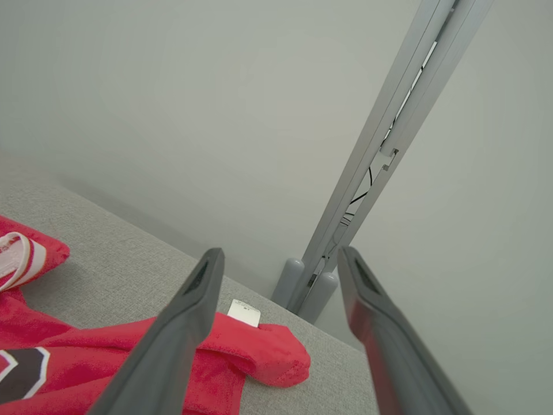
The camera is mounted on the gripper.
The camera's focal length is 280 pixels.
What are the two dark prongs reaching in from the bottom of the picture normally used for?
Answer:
gripping and picking up objects
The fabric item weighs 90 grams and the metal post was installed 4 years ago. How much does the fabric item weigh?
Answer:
90 grams
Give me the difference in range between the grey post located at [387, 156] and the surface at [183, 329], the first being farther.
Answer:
35.8 cm.
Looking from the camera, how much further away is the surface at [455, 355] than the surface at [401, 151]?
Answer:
Around 9.7 cm deeper.
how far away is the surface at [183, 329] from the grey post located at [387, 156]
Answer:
Approximately 41.8 cm.
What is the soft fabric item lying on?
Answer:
a grey speckled surface
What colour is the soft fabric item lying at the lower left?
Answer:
The fabric item is red.
